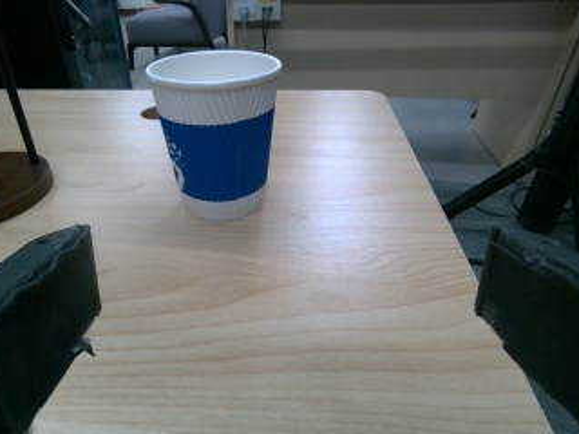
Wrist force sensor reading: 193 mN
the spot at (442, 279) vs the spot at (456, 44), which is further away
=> the spot at (456, 44)
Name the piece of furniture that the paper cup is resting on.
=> A wooden table
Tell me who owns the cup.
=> The photo can't show who owns the cup.
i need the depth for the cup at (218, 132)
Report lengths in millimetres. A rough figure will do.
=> 214 millimetres
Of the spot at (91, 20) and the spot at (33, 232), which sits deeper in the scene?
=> the spot at (91, 20)
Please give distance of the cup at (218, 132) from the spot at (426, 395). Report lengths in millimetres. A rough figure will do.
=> 159 millimetres
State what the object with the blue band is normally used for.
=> Holding drinks
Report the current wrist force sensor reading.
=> 193 mN
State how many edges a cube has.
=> A cube has twelve edges.
